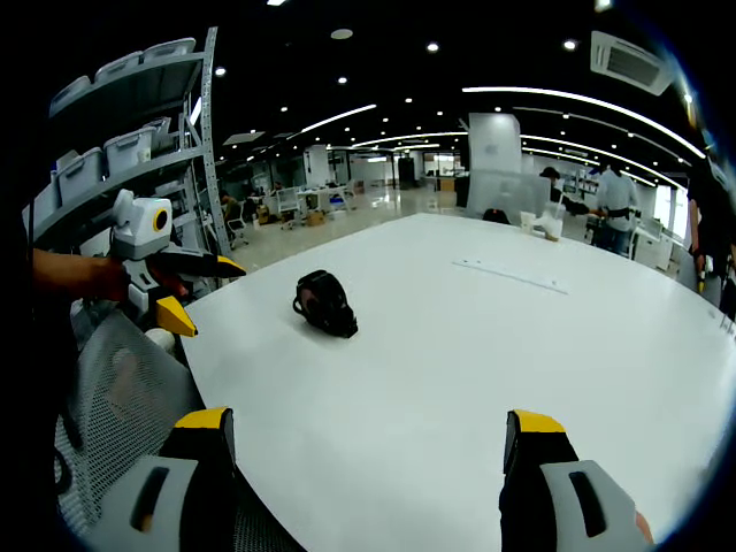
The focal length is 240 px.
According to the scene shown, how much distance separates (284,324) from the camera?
0.390 m

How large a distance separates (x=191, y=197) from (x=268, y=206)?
4.046 metres

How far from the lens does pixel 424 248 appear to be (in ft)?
2.209

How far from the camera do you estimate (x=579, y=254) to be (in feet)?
1.956

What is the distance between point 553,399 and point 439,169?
226.37 inches

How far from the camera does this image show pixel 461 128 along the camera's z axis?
4.599 meters

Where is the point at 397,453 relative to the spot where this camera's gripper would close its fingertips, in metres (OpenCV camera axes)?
(0.019, 0.083, 0.061)

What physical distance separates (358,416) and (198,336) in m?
0.353

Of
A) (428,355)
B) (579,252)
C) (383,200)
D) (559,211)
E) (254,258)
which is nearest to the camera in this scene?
(428,355)

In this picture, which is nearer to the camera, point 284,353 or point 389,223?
point 284,353

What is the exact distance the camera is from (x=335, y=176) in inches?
197.81

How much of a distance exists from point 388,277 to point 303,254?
332 millimetres

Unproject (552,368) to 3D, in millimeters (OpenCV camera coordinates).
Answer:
(235, 97, 242)

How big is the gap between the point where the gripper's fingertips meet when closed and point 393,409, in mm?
123

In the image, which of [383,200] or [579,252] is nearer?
[579,252]

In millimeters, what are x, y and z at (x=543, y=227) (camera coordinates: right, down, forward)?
(685, -267, 773)

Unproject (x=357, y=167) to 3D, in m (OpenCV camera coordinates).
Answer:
(-0.332, -2.808, 4.883)

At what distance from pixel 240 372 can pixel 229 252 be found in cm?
86.6

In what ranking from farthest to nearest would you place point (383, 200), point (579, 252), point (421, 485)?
point (383, 200) → point (579, 252) → point (421, 485)

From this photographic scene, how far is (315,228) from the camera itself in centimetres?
415.4

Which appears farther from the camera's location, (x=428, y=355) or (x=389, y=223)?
(x=389, y=223)

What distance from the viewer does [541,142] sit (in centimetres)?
418.5

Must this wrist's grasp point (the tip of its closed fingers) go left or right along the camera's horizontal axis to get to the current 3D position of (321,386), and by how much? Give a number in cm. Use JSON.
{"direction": "left", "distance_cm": 6.3}

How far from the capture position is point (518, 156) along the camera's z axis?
425.2 centimetres

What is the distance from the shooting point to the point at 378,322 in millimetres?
377

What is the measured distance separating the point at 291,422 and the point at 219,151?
6491 millimetres

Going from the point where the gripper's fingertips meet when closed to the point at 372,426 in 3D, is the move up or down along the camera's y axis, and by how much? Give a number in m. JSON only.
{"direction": "down", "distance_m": 0.069}
